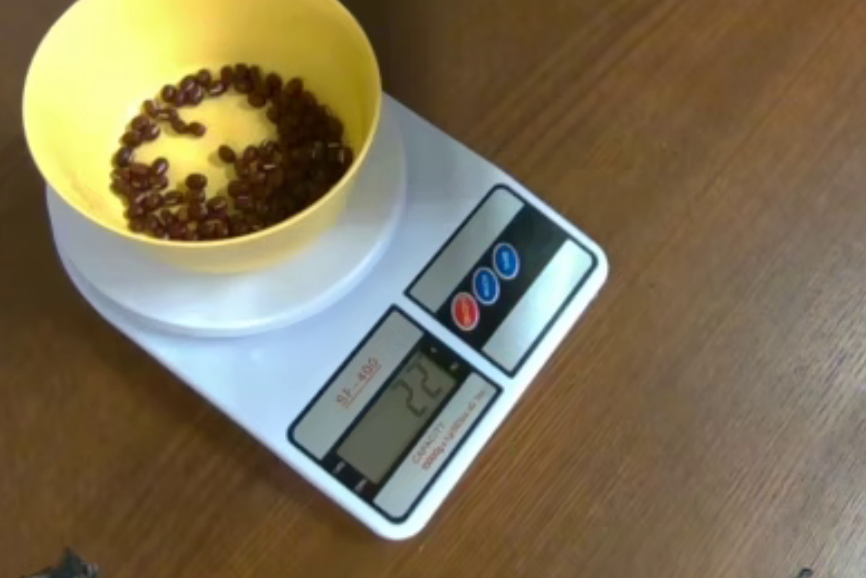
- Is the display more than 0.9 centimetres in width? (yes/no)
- yes
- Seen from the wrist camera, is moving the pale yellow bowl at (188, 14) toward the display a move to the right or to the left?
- right
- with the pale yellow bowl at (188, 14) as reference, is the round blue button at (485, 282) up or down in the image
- down
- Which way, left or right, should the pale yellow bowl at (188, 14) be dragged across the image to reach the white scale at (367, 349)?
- right
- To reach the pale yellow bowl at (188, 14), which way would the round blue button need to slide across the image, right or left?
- left
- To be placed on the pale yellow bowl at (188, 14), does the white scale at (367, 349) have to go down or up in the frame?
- up
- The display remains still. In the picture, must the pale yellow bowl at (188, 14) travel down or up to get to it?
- down
